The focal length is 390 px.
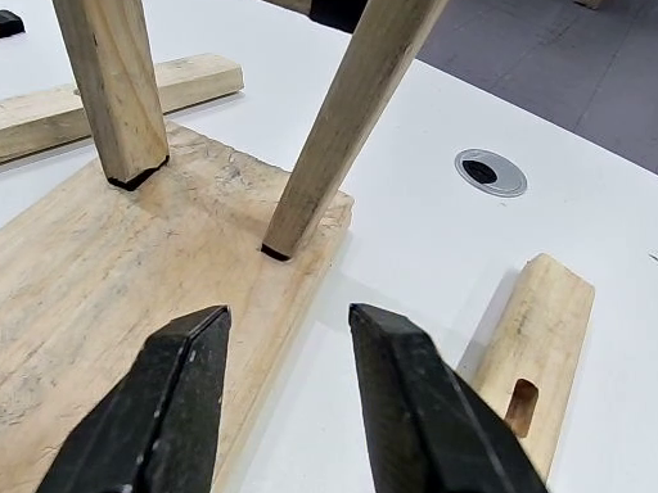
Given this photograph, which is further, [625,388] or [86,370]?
[625,388]

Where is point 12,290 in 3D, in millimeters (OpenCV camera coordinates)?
(-129, 18, 148)

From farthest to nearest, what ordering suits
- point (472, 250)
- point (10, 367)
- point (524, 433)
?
1. point (472, 250)
2. point (524, 433)
3. point (10, 367)

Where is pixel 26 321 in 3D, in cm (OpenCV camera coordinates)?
(-11.8, 2.9, 14.1)

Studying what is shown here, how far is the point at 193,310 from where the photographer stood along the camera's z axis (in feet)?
0.531

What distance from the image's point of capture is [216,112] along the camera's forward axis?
30.8cm

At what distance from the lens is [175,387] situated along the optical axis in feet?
0.201

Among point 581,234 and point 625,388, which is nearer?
point 625,388

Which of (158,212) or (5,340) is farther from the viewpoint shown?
(158,212)

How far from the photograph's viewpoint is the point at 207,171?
0.224 meters

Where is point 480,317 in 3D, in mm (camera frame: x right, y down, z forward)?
(86, 41, 229)

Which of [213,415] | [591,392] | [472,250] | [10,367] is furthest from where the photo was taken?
[472,250]

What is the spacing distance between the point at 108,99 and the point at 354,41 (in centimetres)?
11.4

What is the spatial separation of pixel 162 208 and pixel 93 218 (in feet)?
0.106

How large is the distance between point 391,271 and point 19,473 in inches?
7.68

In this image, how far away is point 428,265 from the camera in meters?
0.249

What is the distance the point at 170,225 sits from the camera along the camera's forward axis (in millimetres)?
190

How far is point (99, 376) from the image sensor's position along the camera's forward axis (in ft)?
0.438

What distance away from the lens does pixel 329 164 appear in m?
0.163

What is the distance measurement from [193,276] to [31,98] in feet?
0.557

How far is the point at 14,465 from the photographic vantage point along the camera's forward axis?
0.109 m

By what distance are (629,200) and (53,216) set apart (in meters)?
0.417

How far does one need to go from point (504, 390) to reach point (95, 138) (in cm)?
22.7
